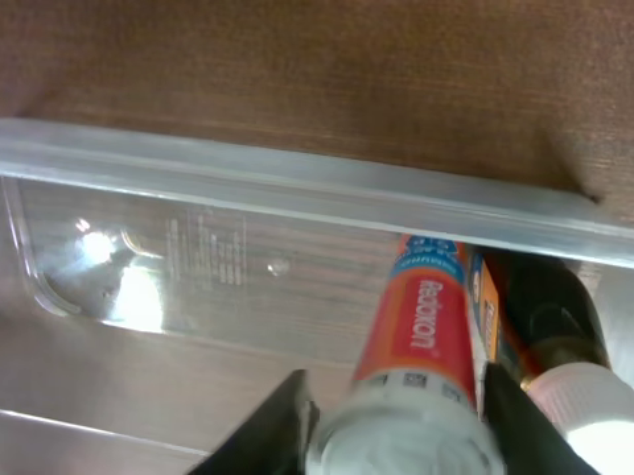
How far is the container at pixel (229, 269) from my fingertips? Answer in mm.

153

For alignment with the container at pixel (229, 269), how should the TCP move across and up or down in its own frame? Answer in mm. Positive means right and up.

(-80, -39)

